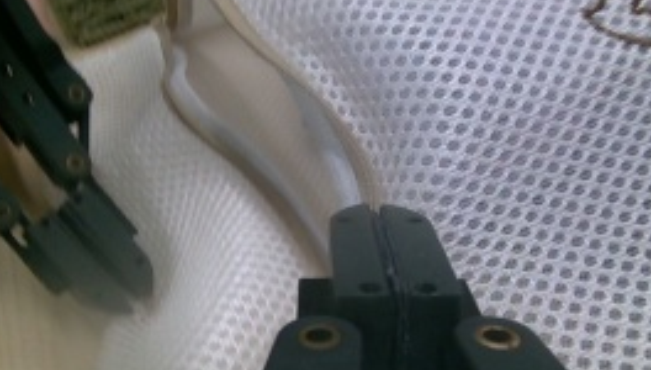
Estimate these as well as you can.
Depth check: is pixel (x=383, y=267) in front of pixel (x=28, y=314) from the camera's point of view?
A) Yes
B) No
A)

Measured from the camera, is pixel (x=551, y=299) farther than pixel (x=270, y=316)?
A) No
B) Yes
A)

Depth order question: does pixel (x=647, y=210) come after pixel (x=104, y=299) going away from the camera?
A) No
B) Yes
A)

